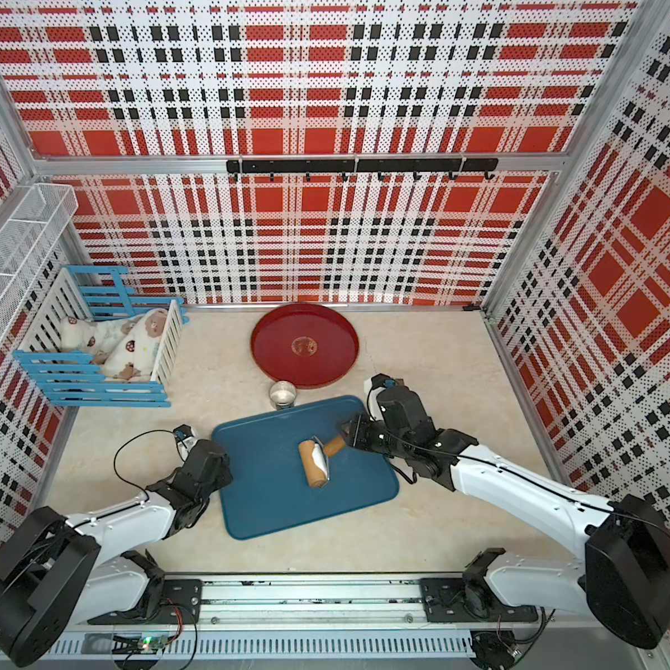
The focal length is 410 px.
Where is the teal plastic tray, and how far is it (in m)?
(271, 491), 0.872 m
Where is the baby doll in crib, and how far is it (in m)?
(125, 349), 1.055 m
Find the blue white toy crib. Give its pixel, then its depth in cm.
(96, 293), 119.0 cm
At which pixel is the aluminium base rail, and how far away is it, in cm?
(151, 618), 72.1 cm
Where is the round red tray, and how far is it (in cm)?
(305, 345), 114.2 cm
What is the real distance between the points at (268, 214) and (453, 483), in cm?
76.5
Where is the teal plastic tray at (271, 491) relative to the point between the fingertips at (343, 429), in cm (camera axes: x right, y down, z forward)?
-15.1, 13.6, 1.9
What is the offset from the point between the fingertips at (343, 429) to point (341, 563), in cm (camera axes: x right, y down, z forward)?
-1.0, 25.1, -5.1
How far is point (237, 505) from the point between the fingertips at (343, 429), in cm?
27.3
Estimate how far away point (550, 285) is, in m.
1.015
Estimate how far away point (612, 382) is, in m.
0.823
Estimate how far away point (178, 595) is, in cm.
75.2
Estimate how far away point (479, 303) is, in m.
1.272
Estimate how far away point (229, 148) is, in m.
0.905
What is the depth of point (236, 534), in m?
0.820
